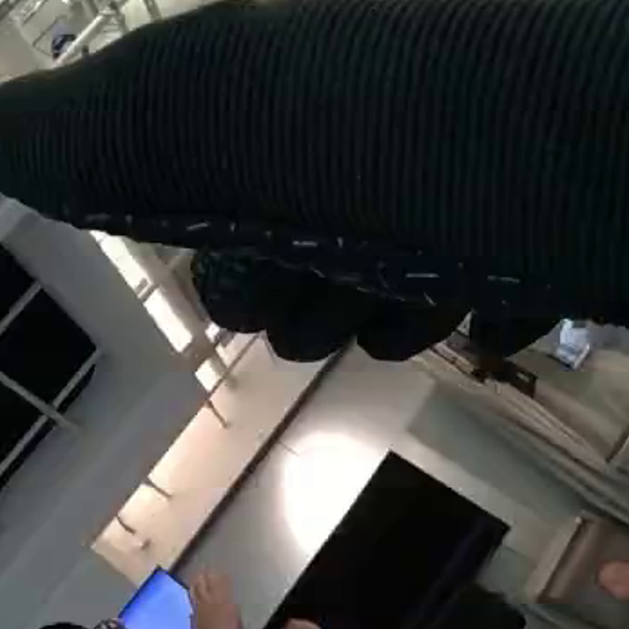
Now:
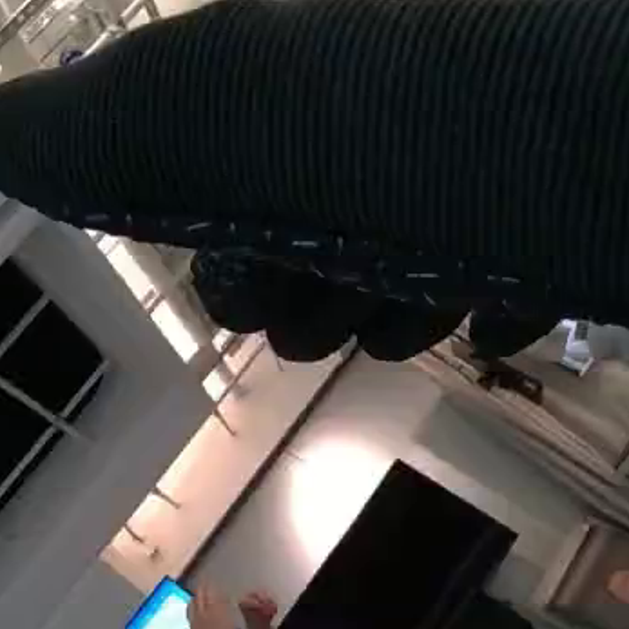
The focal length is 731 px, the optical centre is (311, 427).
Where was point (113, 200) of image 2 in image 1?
on the gripper
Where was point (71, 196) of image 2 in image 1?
on the gripper
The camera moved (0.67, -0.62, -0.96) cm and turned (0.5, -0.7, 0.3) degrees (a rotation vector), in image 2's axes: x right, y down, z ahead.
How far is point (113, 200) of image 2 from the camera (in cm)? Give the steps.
Same point in image 1: it moves with the camera, so can't triangulate
Estimated depth ≈ 8.2 cm
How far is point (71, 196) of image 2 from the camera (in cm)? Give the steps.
Same point in image 1: it moves with the camera, so can't triangulate
Estimated depth ≈ 8.4 cm
